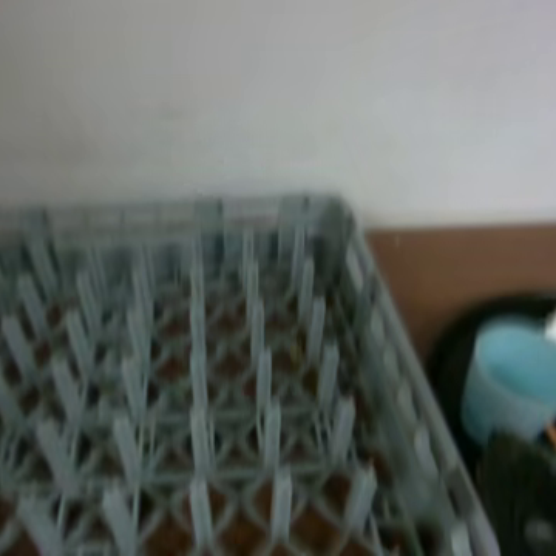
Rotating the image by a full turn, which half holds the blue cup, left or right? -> Right.
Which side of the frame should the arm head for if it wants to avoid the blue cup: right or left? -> Left.
